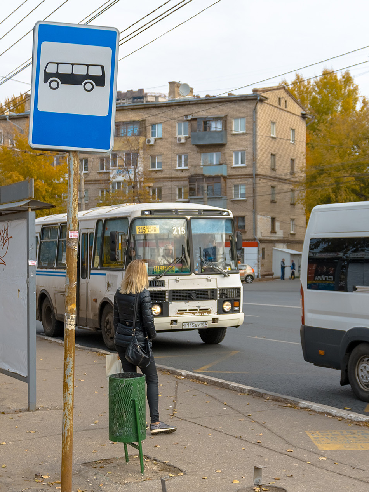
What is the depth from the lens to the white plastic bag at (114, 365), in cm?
658.6
